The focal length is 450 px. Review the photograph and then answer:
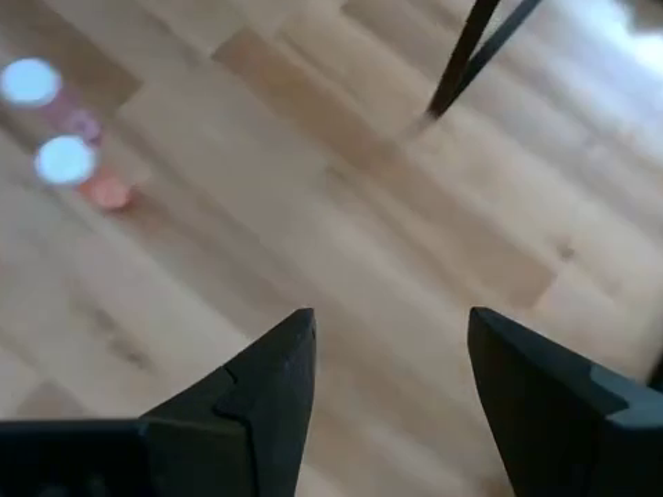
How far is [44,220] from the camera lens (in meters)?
0.30

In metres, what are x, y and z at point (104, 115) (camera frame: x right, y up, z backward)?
(-0.156, 0.092, -0.316)

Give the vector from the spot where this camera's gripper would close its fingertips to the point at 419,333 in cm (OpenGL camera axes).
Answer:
(4.1, -3.7, -18.2)

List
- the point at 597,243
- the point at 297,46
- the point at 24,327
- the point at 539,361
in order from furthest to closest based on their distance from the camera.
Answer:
the point at 297,46 > the point at 597,243 > the point at 24,327 > the point at 539,361

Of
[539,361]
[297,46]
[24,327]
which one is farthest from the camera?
[297,46]

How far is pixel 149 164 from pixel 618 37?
37.1 centimetres

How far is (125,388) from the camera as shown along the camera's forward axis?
27.9 centimetres

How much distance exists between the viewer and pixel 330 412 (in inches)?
10.97

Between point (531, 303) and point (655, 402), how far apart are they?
0.831 ft

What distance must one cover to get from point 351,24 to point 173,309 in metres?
0.24

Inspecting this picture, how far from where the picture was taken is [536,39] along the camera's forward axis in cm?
34.0

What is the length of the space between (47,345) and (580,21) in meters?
0.45

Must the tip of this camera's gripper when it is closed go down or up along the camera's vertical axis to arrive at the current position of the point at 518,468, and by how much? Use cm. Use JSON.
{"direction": "down", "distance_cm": 2.2}

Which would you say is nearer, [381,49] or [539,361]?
[539,361]

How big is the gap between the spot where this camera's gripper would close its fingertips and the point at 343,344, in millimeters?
185

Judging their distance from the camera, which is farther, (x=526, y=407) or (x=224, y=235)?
(x=224, y=235)

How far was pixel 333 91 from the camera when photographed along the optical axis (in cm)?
32.5

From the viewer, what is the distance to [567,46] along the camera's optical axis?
0.34 m

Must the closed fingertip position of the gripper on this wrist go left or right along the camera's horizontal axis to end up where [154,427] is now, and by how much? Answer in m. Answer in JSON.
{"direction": "left", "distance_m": 0.031}

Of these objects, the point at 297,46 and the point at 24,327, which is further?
the point at 297,46

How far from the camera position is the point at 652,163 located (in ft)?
1.05

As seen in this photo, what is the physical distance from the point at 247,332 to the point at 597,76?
0.32 m

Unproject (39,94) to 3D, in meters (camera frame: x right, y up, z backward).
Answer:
(-0.159, 0.084, -0.251)

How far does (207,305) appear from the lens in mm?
291

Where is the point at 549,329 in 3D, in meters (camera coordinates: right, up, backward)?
(0.146, -0.054, -0.292)

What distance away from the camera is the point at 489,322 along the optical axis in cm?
9.3

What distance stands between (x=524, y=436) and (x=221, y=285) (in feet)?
0.79
